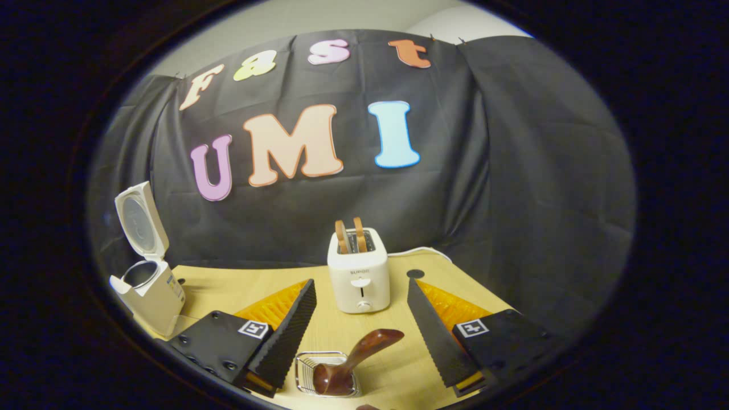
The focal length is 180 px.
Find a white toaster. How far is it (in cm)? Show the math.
Position in the image: (357, 269)
Edges: (329, 273), (387, 268)
Span in pixels = sqrt((387 - 329)^2 + (273 - 268)^2) = 58 px
True span: about 11.5 cm
Distance = focal length * true span / span in pixels = 180 * 11.5 / 58 = 35.7 cm
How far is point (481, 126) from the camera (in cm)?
68.1
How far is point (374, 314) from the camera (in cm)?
37.0
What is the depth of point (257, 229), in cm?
68.4
